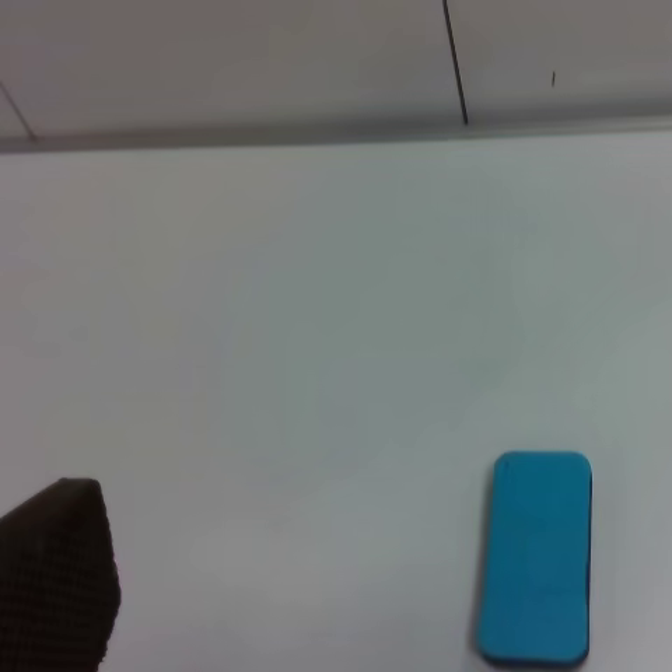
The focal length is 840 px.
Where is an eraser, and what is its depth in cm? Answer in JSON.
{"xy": [535, 571], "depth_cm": 42.3}
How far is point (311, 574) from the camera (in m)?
0.455
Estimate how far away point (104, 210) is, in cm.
69.3
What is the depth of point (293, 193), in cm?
66.6
